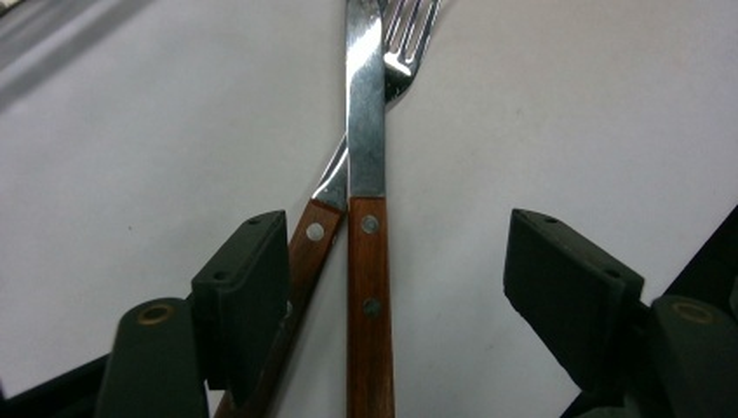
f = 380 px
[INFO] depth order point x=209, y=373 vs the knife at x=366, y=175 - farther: knife at x=366, y=175
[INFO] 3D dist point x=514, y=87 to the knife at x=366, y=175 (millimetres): 71
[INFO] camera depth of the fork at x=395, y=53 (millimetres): 146
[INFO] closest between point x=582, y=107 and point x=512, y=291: point x=512, y=291
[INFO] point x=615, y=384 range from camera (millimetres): 69
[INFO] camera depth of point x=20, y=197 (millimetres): 129
